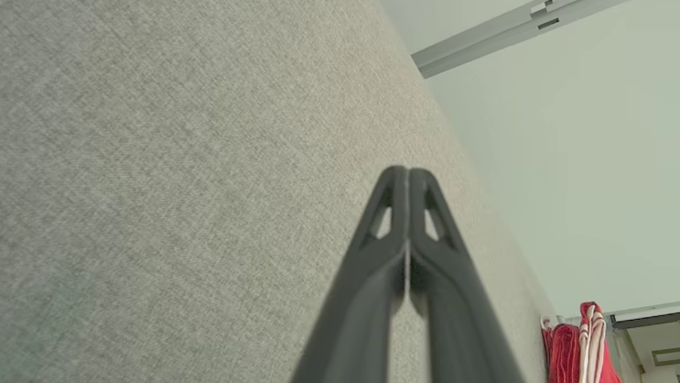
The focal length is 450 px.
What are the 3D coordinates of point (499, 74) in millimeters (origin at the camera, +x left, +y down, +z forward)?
(-282, -208, 758)

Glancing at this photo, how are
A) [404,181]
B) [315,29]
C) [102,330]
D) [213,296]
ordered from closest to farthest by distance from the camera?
1. [404,181]
2. [102,330]
3. [213,296]
4. [315,29]

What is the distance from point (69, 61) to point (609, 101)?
2.743 ft

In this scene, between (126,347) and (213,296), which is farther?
(213,296)

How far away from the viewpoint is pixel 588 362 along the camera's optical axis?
485mm

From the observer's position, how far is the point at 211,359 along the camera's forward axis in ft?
0.560

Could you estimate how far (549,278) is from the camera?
1.171 meters

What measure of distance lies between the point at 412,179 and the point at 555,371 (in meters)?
0.504

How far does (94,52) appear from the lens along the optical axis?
15.6 centimetres

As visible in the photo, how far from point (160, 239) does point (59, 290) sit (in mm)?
33

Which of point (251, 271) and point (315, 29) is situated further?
point (315, 29)

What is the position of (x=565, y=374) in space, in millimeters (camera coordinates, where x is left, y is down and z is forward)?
(-249, 203, 482)

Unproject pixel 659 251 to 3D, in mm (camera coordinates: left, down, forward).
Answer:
(-775, 149, 1014)

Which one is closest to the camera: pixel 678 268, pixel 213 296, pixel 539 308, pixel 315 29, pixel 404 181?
pixel 404 181

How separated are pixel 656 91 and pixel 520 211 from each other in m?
0.390

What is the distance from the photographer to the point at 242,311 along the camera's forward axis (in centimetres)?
18.4

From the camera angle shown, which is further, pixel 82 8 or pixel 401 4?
pixel 401 4

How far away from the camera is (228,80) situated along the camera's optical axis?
202mm

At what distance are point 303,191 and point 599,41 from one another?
675mm

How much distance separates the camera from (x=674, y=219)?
92.7cm

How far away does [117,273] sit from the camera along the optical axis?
0.151 metres

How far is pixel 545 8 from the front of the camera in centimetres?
65.2

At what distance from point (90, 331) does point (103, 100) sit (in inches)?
2.87
